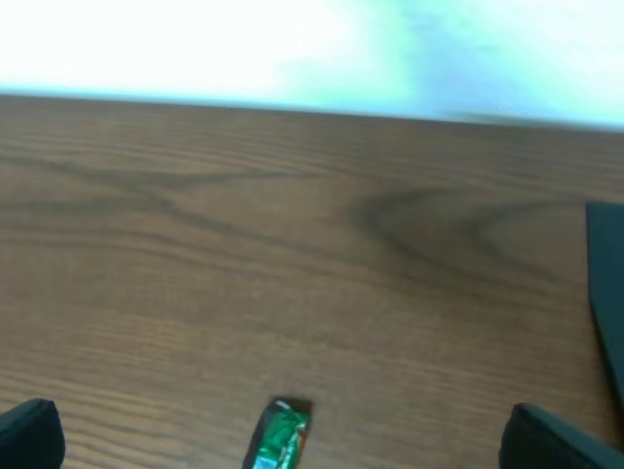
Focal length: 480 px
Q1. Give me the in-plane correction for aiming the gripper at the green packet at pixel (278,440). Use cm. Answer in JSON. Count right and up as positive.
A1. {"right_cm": 0.1, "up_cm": -18.1}

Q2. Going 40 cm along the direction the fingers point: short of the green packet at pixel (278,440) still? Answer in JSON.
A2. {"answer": false}

